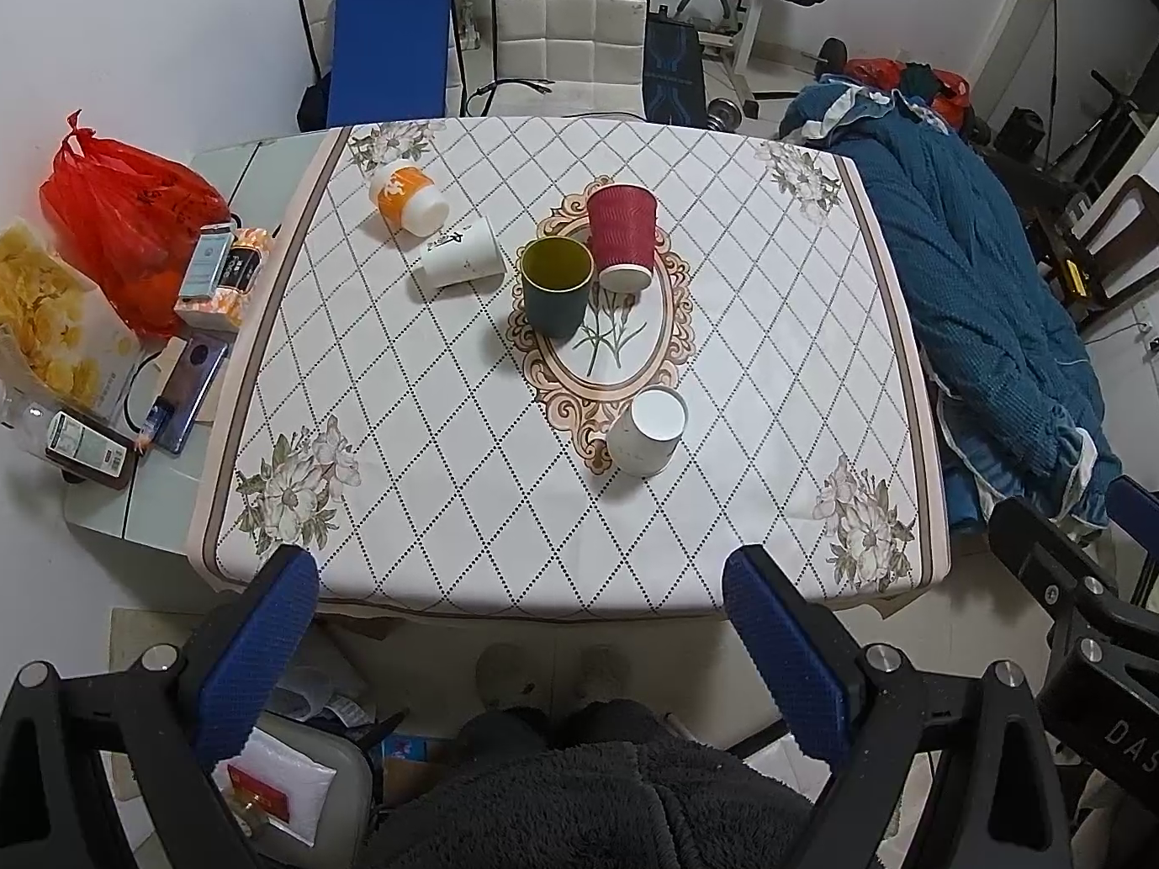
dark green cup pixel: (557, 288)
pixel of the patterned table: (431, 418)
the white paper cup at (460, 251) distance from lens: 0.548 m.
